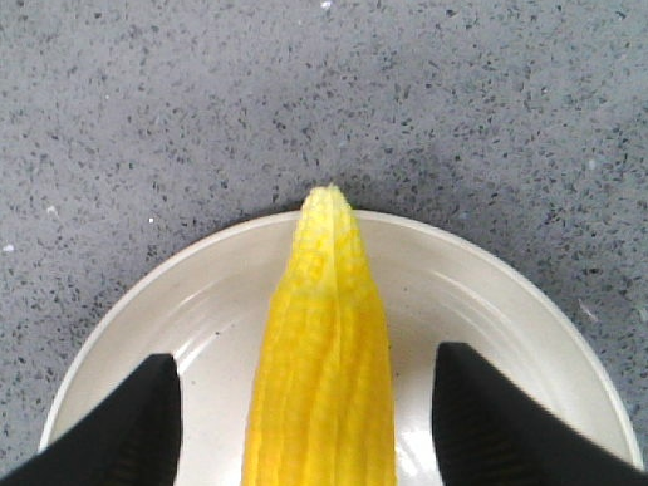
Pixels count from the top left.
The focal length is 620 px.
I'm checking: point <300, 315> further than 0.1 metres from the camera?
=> yes
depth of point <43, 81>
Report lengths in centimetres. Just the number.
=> 24.9
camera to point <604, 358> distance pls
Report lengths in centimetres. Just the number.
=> 22.8
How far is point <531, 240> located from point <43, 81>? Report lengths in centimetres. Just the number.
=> 20.2
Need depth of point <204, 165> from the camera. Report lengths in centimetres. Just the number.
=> 24.0
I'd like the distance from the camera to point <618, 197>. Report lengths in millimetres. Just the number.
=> 233
